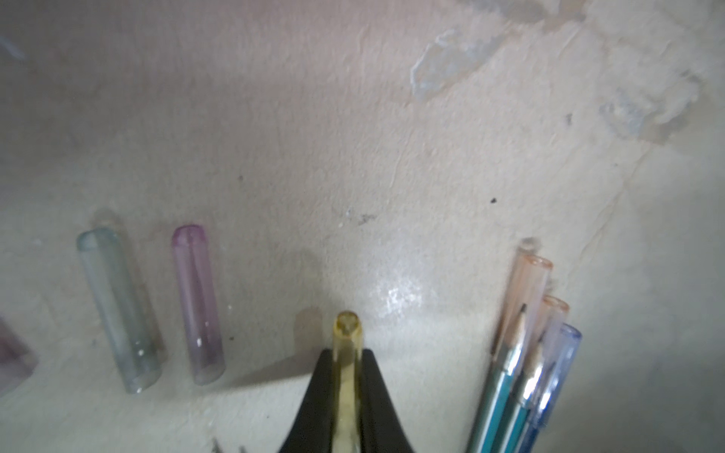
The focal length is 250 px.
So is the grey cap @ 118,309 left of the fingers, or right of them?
Left

